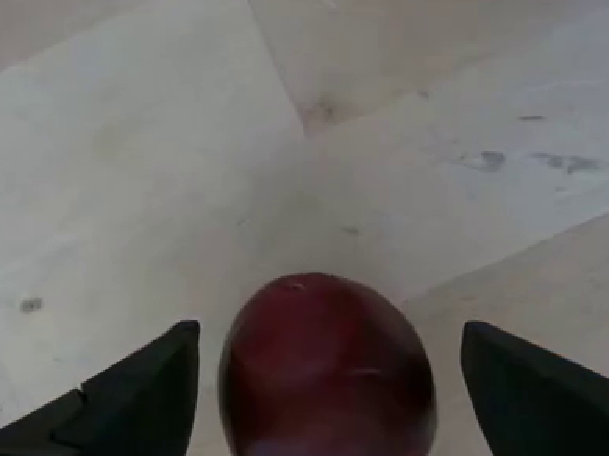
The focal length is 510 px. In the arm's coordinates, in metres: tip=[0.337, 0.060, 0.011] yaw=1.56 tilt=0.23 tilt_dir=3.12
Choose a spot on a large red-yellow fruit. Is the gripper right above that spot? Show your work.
Large red-yellow fruit: pixel (325, 369)
Where the gripper would land: (328, 340)
Offset right in the picture ~ -0.002 m
Offset up in the picture ~ 0.000 m
Picture right, in the arm's axes = (cos(yaw), sin(yaw)) = (cos(1.56), sin(1.56)) = (0.011, 1.000)
Picture up, in the arm's axes = (-sin(yaw), cos(yaw)) = (-1.000, 0.011)
Move = offset right * picture right + offset up * picture up = -0.002 * (0.011, 1.000) + 0.000 * (-1.000, 0.011) = (0.000, -0.002) m
Target = tip + move = (0.337, 0.060) + (0.000, -0.002) = (0.337, 0.058) m
Length of the move = sqrt(0.000**2 + (-0.002)**2) = 0.002 m
Lined up (within 0.02 m)? 0.002 < 0.02, so yes
